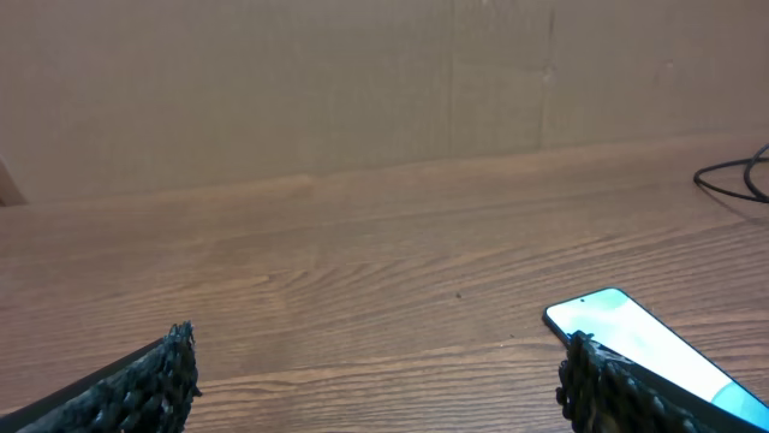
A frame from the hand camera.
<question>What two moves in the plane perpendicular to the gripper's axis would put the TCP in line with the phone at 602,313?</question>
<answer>Go 17.3 centimetres right and 13.2 centimetres down.</answer>
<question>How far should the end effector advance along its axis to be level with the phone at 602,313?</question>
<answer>The phone at 602,313 is 17.3 centimetres ahead.</answer>
